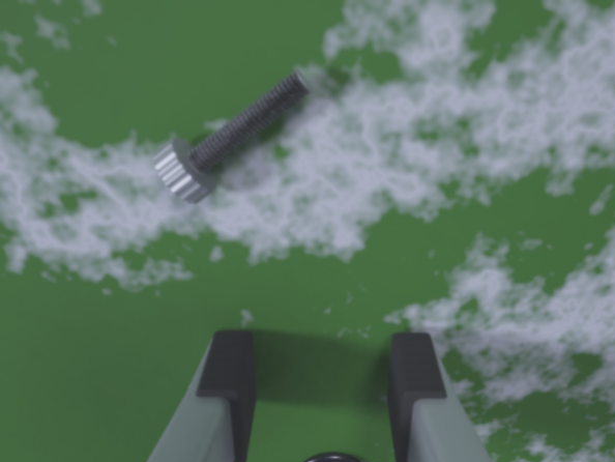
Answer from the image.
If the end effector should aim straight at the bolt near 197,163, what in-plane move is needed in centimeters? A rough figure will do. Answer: 2 cm to the left, 5 cm up
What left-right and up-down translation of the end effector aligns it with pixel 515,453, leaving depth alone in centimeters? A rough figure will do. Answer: 5 cm to the right, 3 cm down
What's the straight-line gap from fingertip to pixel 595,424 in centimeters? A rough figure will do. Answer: approx. 8 cm
